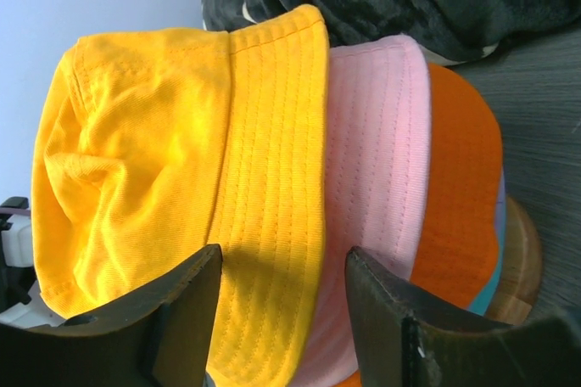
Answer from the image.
If someone pokes the right side of the pink hat at (378, 88) from the camera's perspective, does it slide farther or closer with respect to the yellow hat at (179, 161)? Closer
Viewing this photo upside down, on which side of the yellow hat at (179, 161) does the pink hat at (378, 88) appear: right or left? Left
If I pad the canvas so the round wooden stand at (521, 276) ends up centred, which side needs the extra padding, right or left? Right
